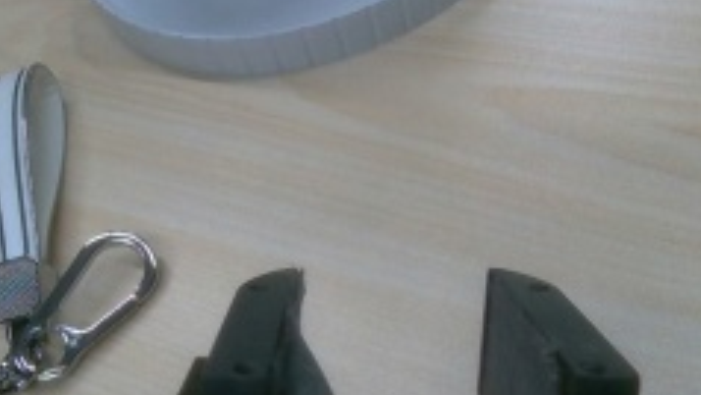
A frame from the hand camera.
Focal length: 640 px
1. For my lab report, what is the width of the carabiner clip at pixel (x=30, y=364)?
1.8 centimeters, roughly.
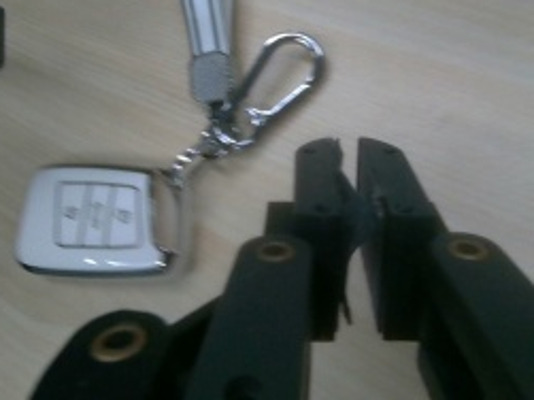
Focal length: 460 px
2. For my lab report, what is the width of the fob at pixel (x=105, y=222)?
3.5 centimeters, roughly.
